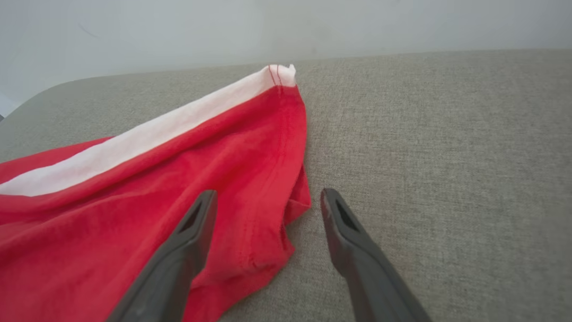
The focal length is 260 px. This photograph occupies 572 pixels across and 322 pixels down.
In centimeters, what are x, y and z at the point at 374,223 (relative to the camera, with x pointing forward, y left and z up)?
(11.3, -3.8, -2.7)

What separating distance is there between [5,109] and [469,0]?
1.108 m

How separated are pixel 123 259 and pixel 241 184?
0.229 ft

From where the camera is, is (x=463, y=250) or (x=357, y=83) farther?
(x=357, y=83)

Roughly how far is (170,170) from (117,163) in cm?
4.2

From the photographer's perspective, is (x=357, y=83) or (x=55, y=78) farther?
(x=55, y=78)

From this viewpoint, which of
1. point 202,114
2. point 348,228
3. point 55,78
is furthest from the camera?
point 55,78

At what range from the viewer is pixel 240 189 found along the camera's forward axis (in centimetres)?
14.0

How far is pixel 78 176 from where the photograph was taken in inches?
6.71

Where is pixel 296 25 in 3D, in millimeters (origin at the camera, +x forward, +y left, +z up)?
(348, -14, 179)

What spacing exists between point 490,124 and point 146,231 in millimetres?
193

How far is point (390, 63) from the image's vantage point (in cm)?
20.2

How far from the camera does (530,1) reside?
10.46 inches

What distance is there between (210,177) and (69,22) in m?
0.516

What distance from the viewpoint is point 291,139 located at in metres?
0.155

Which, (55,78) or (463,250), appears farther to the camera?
(55,78)

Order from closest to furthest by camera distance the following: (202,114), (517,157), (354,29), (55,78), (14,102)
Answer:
(517,157)
(202,114)
(354,29)
(55,78)
(14,102)

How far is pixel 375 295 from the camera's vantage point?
0.208 ft

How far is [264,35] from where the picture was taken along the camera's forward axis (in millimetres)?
369

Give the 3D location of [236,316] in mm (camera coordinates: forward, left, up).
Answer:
(97, 19, -60)

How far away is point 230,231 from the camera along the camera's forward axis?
0.399 ft

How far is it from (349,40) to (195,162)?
0.281m

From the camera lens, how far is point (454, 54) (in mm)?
201
